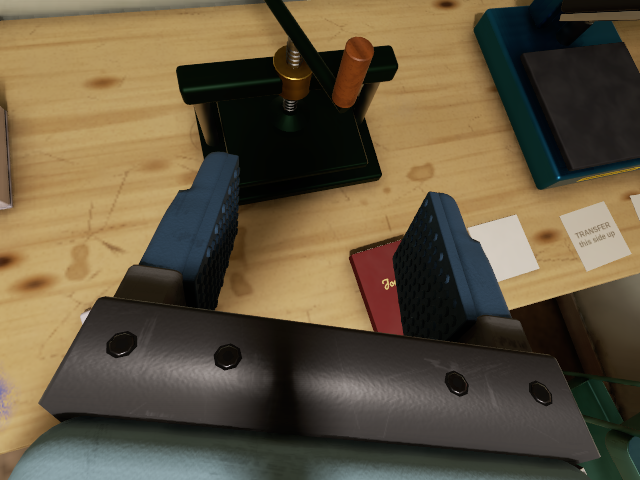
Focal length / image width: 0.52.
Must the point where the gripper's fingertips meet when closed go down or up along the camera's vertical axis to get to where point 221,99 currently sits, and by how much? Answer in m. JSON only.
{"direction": "up", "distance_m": 0.151}

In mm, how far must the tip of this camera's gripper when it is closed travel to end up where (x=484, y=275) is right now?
60

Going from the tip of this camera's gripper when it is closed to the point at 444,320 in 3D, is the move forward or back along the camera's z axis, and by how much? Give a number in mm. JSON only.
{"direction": "back", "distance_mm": 35}

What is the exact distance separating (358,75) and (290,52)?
11.8cm

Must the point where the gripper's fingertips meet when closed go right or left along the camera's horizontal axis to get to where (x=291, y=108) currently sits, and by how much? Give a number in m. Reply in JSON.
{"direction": "left", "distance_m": 0.040}

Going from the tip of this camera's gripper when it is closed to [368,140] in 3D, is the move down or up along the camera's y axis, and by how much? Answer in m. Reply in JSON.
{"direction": "up", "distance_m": 0.147}

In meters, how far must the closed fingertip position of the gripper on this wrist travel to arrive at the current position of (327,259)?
0.379

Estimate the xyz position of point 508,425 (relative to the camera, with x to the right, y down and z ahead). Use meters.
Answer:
(0.034, 0.034, 0.062)

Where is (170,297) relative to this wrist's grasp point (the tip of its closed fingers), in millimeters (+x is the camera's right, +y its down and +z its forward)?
(-34, 23, -59)

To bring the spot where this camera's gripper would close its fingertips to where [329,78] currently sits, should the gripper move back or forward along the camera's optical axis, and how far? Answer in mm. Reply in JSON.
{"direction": "forward", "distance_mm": 209}

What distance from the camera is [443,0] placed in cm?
66.9

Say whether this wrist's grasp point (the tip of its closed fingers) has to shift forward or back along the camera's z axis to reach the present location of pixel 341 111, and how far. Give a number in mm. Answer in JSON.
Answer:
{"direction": "forward", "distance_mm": 213}

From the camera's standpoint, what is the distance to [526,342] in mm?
82

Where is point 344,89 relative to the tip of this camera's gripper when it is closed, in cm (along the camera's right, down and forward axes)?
(2.0, -12.5, 17.8)

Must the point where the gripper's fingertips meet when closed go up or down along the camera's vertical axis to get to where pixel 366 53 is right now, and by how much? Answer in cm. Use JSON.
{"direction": "up", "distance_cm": 14.0}

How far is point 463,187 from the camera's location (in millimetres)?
572

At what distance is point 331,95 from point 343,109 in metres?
0.018

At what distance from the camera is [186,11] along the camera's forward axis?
577mm

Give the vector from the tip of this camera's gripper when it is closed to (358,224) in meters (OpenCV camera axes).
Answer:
(0.057, -0.014, 0.398)
